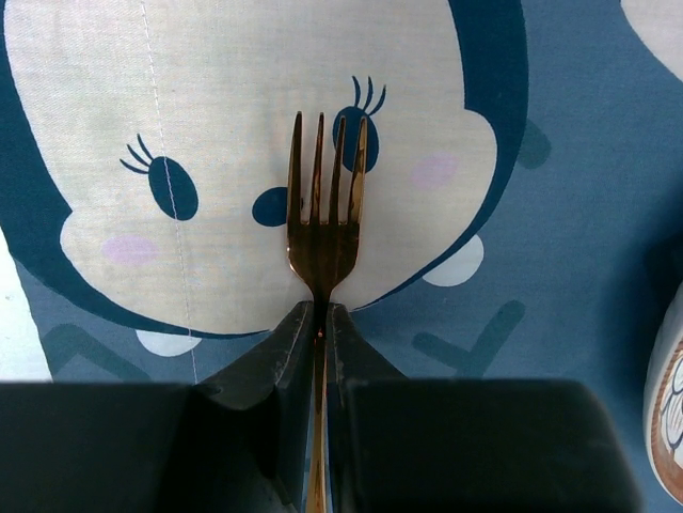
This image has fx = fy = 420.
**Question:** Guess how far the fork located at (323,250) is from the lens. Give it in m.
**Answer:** 0.133

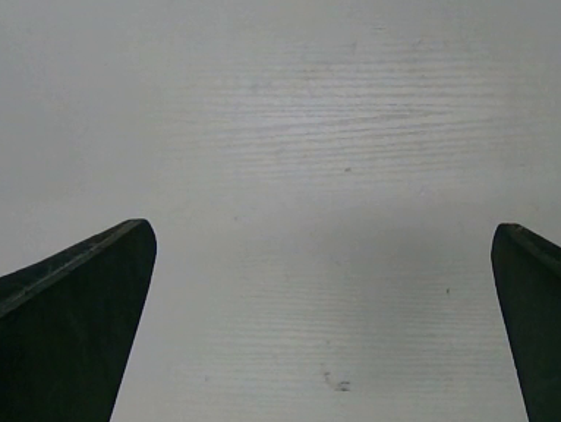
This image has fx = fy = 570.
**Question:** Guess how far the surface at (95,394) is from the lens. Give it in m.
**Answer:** 0.123

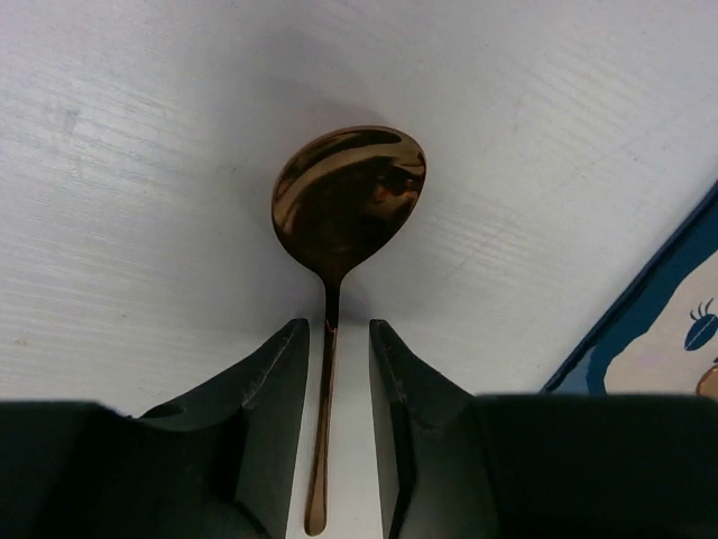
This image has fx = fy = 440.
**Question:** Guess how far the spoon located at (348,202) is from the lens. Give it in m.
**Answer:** 0.115

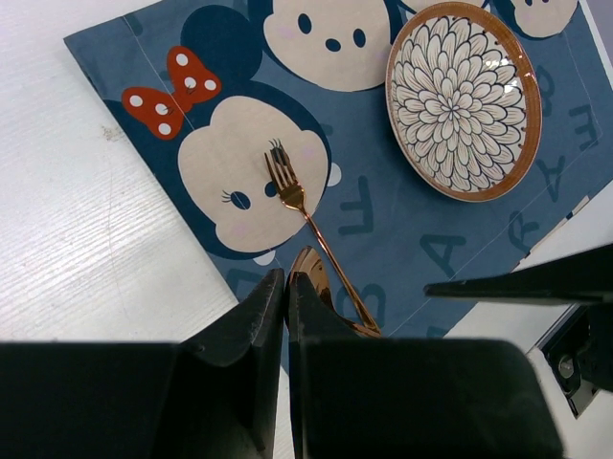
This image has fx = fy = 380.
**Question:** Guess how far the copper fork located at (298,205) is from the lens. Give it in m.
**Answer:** 0.346

